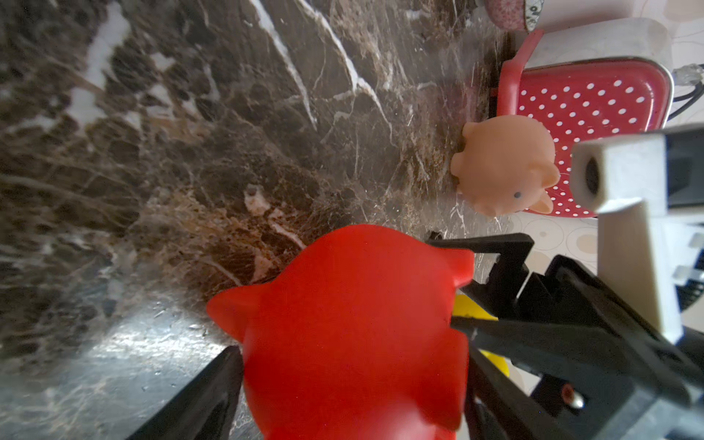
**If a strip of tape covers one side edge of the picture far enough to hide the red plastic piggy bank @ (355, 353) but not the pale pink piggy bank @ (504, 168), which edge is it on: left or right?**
Left

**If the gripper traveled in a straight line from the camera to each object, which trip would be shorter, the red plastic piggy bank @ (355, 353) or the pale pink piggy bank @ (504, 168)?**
The red plastic piggy bank

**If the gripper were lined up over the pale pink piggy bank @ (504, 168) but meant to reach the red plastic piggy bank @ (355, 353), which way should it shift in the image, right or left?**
Left

